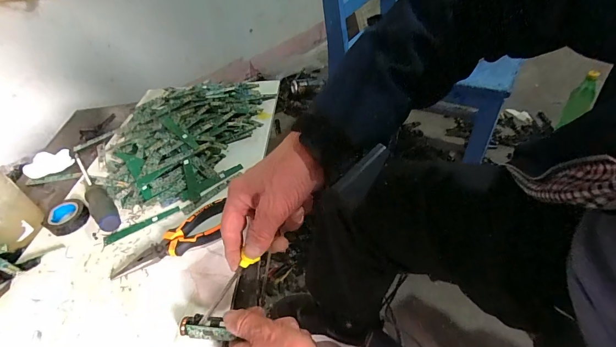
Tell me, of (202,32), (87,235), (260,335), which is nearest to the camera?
(260,335)

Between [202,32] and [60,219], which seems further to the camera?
[202,32]

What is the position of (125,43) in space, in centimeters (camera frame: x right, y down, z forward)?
(-59.5, -42.2, 106.8)

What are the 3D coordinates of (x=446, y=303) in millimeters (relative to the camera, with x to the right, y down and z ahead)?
(310, 291, 731)

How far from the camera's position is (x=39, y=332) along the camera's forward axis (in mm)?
342

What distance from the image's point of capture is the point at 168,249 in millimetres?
390

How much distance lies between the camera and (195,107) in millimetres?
549

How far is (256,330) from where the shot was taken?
274 mm

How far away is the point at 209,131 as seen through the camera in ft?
1.718

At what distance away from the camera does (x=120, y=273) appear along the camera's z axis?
379 mm

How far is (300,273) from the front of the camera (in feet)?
2.778

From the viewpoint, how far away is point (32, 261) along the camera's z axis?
0.401m

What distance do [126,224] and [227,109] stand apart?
246 mm

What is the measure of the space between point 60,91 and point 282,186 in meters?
1.114

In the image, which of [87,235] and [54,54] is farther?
[54,54]

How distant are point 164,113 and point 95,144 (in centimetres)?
15.3

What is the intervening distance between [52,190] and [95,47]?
0.730 m

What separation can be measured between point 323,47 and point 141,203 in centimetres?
104.5

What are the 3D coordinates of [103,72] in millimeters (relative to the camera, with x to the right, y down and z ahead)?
(-689, -338, 1104)

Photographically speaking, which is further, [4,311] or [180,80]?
[180,80]

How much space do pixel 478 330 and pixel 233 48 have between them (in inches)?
47.01

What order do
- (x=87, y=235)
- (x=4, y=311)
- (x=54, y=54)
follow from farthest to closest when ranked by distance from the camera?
1. (x=54, y=54)
2. (x=87, y=235)
3. (x=4, y=311)

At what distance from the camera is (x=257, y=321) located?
0.280 meters
